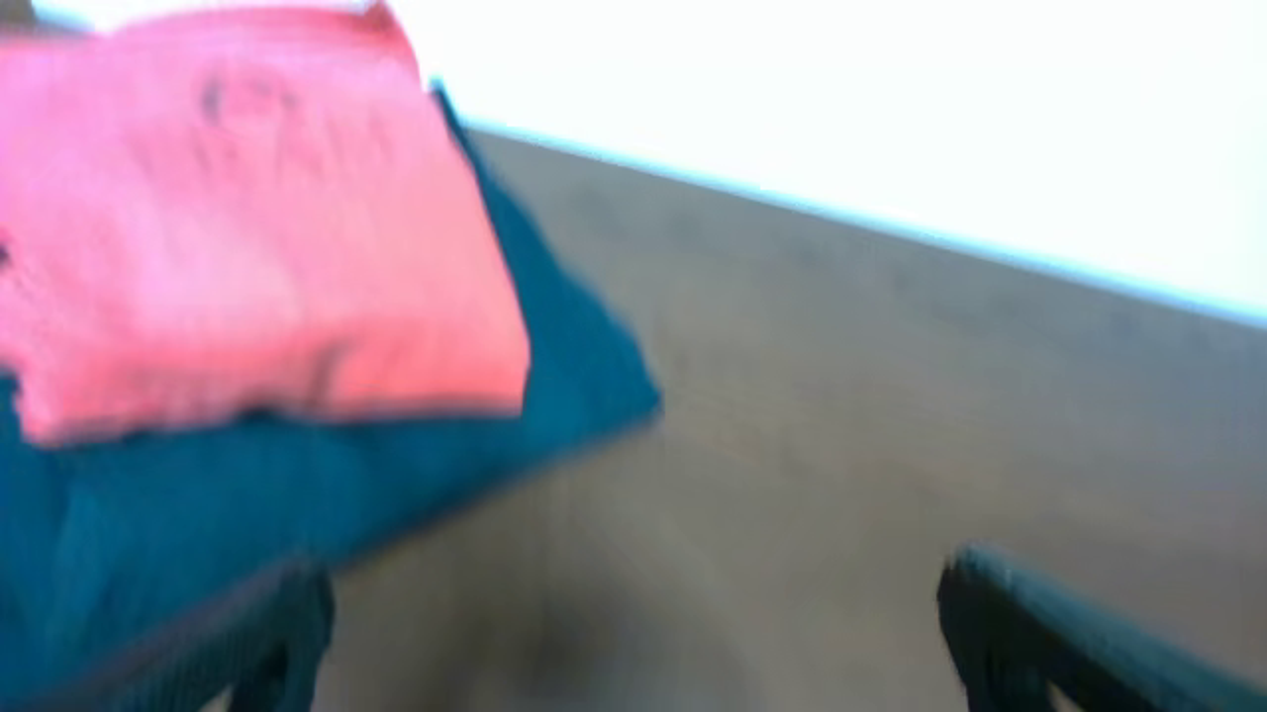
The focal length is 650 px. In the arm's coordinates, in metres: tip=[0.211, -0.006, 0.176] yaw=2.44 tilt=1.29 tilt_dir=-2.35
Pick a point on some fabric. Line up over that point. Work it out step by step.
Fabric: at (258, 267)
Going straight down, the gripper lands: below the picture
Error right in the picture ≈ -0.115 m
Error up in the picture ≈ 0.130 m
Picture right, in the arm's axes = (cos(yaw), sin(yaw)) = (cos(2.44), sin(2.44)) = (-0.764, 0.645)
Picture up, in the arm's axes = (-sin(yaw), cos(yaw)) = (-0.645, -0.764)
Move = error right × picture right + error up × picture up = -0.115 × (-0.764, 0.645) + 0.130 × (-0.645, -0.764) = (0.004, -0.173) m
Target = tip + move = (0.211, -0.006) + (0.004, -0.173) = (0.215, -0.179) m
Distance to move = √(0.004² + (-0.173)²) = 0.173 m
Lined up already (within 0.02 m)? 0.173 ≥ 0.02, so no
